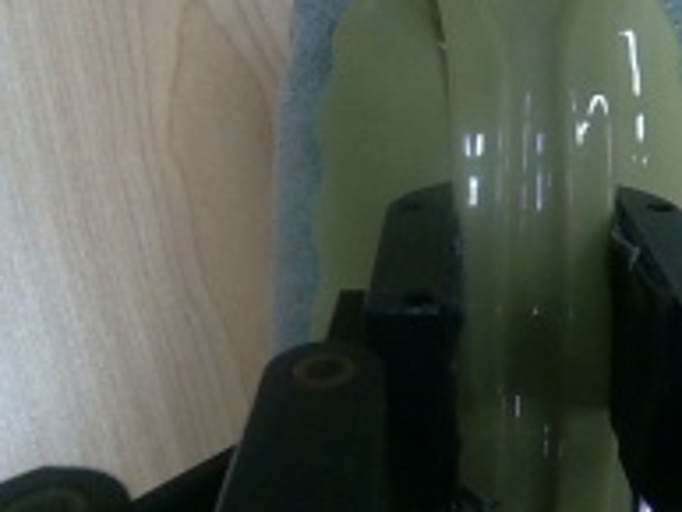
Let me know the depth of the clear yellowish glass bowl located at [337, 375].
Not in the image.
Please tell me the depth of the scrubber located at [507, 82] as seen from the camera.
Approx. 0.092 meters.
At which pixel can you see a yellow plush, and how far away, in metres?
Yellow plush not visible.
